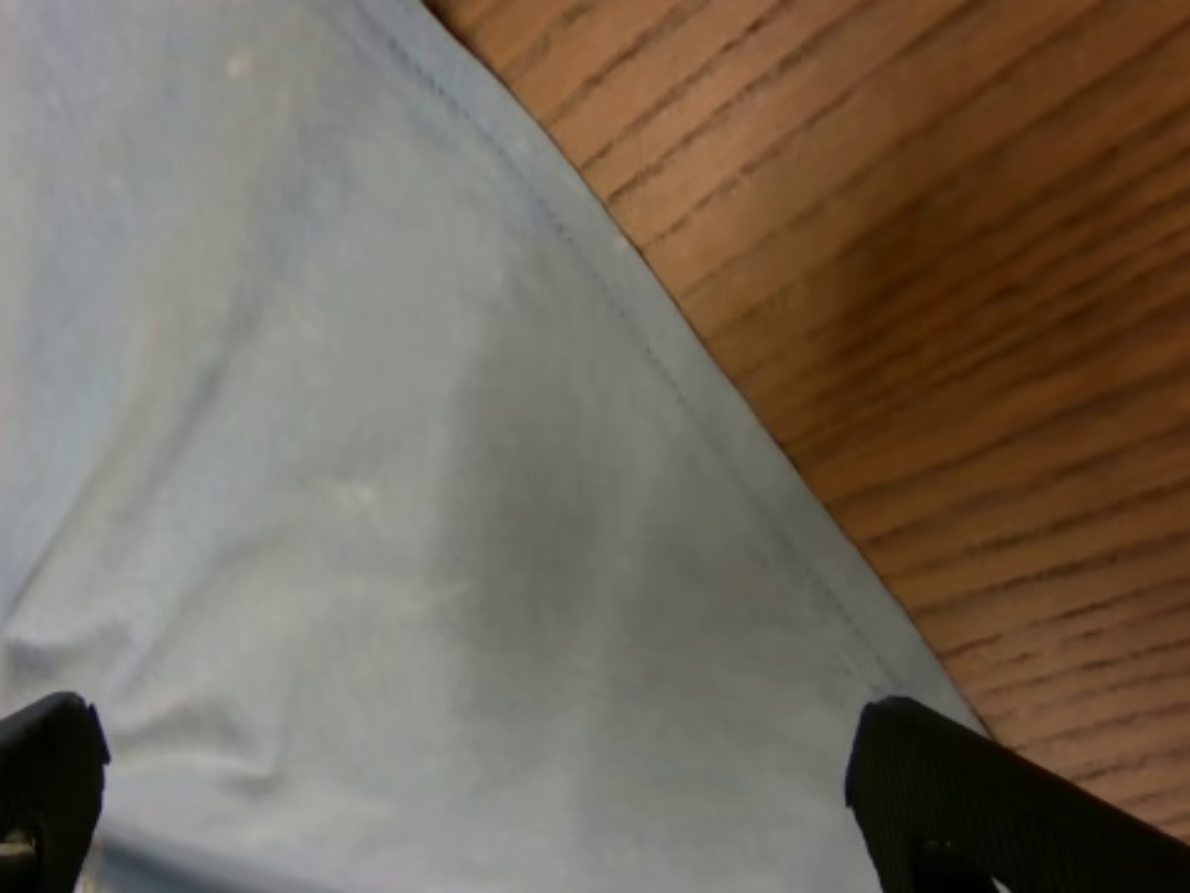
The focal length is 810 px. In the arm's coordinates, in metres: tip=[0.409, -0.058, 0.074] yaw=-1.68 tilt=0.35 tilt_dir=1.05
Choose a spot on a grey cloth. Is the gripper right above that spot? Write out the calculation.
Grey cloth: at (271, 450)
Where the gripper would land: (602, 503)
Gap right in the image ~ -0.081 m
Gap up in the image ~ 0.003 m
Image right, in the arm's axes = (cos(yaw), sin(yaw)) = (cos(-1.68), sin(-1.68)) = (-0.109, -0.994)
Image up, in the arm's axes = (-sin(yaw), cos(yaw)) = (0.994, -0.109)
Move = gap right * image right + gap up * image up = -0.081 * (-0.109, -0.994) + 0.003 * (0.994, -0.109) = (0.012, 0.080) m
Target = tip + move = (0.409, -0.058) + (0.012, 0.080) = (0.421, 0.022) m
Distance to move = sqrt(0.012**2 + 0.080**2) = 0.081 m
Lined up (within 0.02 m)? 0.081 >= 0.02, so no
